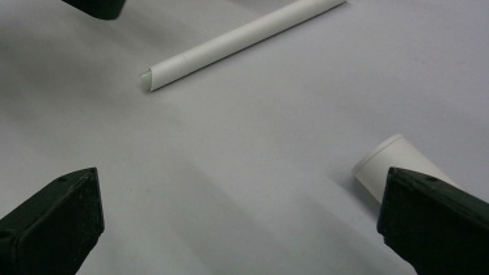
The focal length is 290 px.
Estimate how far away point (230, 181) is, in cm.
13.6
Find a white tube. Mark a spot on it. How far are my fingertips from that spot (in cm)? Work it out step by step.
Where the fingertips would meet: at (235, 173), depth ≈ 11.2 cm
White tube: at (181, 64), depth ≈ 16.5 cm
Forward = object depth − fingertip depth = 16.5 − 11.2 = 5.3 cm
Right of the fingertips ≈ -2.7 cm
Down from the fingertips ≈ -6.0 cm
Straight-line distance = √(forward² + right² + down²) = √(5.3² + (-2.7)² + (-6.0)²) = 8.4 cm
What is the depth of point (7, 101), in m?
0.182
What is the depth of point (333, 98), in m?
0.152
